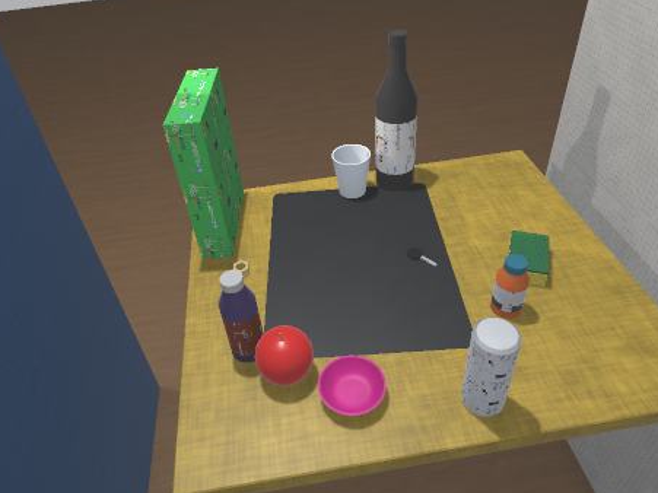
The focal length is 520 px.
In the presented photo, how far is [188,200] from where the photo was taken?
2.703 feet

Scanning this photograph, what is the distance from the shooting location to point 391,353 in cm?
74.2

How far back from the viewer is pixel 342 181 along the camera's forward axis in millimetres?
991

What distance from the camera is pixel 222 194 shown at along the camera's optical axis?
851 mm

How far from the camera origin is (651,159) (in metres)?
0.845

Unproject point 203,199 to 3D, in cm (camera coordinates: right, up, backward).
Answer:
(-20.3, 7.6, -82.3)

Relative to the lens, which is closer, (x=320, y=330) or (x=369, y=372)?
(x=369, y=372)

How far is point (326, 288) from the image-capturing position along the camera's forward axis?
2.763 ft

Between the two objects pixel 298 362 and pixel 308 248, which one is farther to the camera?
pixel 308 248

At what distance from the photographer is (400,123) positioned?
36.38 inches

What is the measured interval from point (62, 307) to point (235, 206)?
360mm

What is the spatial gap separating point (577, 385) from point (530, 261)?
201 mm

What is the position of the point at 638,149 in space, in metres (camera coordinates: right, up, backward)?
(0.516, 0.163, -0.871)

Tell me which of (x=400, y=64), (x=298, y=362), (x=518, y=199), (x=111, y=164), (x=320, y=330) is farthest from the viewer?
(x=111, y=164)

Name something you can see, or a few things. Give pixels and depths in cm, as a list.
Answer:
- bottle (396, 120): 92.0 cm
- cup (355, 172): 96.6 cm

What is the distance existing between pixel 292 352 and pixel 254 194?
0.460m

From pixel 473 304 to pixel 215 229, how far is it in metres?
0.434

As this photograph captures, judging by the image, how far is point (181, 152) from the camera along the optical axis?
0.763 metres
